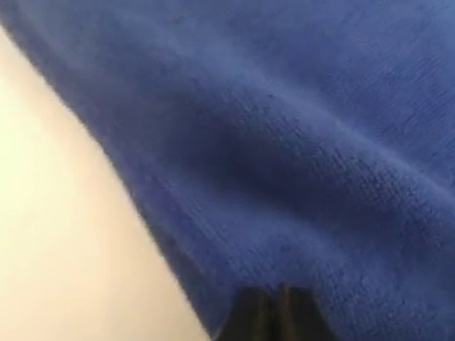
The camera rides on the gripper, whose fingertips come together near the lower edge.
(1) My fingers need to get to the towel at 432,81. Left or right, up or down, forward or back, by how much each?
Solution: 1 inch right; 2 inches up; 2 inches forward
